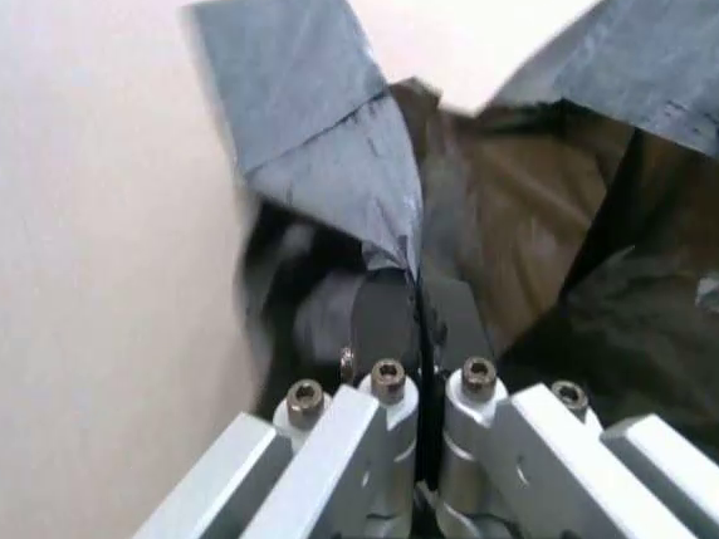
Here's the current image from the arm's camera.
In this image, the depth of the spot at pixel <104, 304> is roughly 33.1cm.
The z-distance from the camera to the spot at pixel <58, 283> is 31.4cm.
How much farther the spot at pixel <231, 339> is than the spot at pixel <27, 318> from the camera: 8.7cm.
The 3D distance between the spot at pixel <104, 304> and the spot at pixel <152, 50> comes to 16.5cm.
